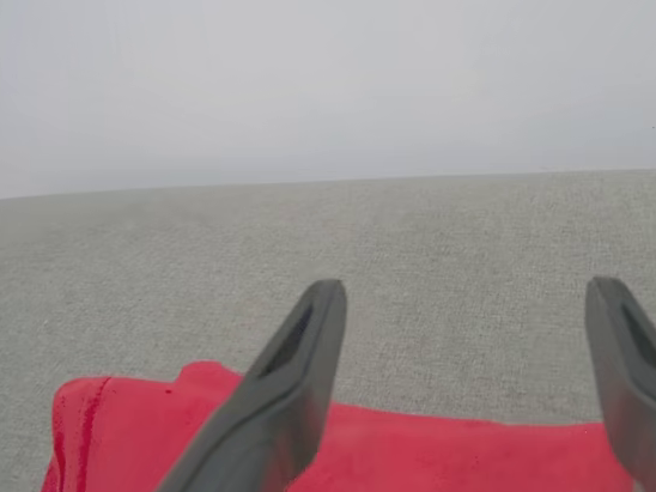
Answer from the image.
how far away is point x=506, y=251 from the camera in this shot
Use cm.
35cm
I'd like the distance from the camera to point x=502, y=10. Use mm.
534mm
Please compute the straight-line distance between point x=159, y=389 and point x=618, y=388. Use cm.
21cm
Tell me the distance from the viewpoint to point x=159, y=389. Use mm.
257mm
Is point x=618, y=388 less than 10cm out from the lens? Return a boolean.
True
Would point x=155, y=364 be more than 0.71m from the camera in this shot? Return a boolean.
False
